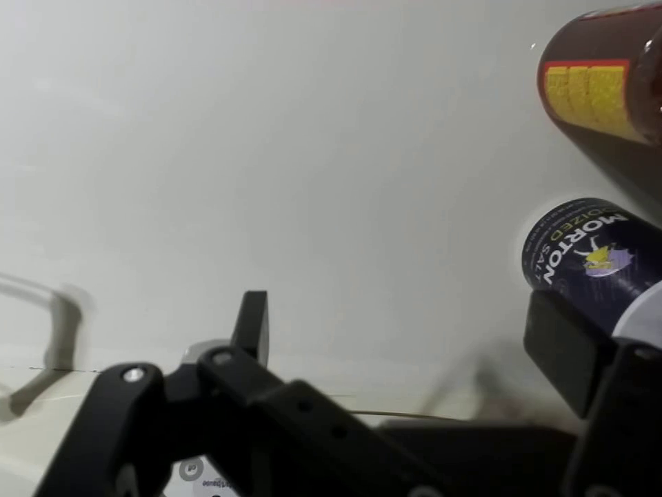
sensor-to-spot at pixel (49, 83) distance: 351 millimetres
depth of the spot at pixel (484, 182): 377 millimetres
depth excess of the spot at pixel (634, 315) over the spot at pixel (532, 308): 110 millimetres
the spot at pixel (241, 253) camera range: 397 millimetres
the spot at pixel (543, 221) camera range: 380 millimetres
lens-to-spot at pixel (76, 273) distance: 404 millimetres
